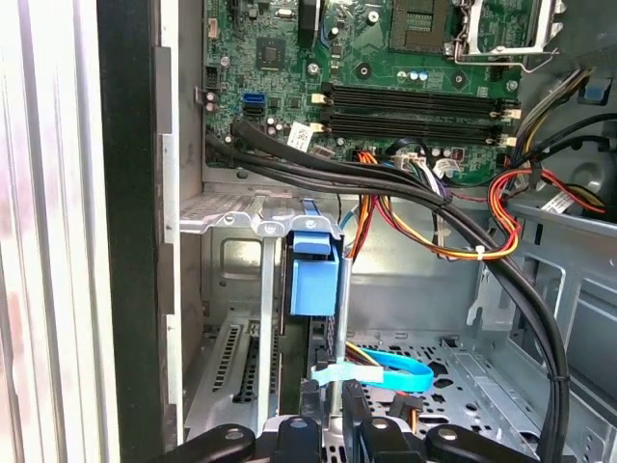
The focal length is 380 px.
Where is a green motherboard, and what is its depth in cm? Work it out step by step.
Location: (382, 47)
Edges: (204, 45), (504, 101)
Span in pixels = sqrt((504 - 204)^2 + (101 - 45)^2) = 305 px
Physical span: about 22.9 cm
Depth = focal length * physical span / span in pixels = 380 * 22.9 / 305 = 28.5 cm
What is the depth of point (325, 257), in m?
0.18
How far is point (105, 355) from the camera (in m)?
0.16
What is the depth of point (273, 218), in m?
0.18
